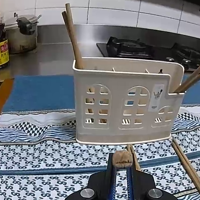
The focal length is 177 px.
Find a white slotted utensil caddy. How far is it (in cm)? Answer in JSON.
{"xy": [128, 106], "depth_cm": 28.2}
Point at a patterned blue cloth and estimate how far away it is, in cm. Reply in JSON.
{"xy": [40, 158], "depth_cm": 26.8}
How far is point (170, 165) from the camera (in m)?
0.300
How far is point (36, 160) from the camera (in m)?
0.263
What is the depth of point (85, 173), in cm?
26.6
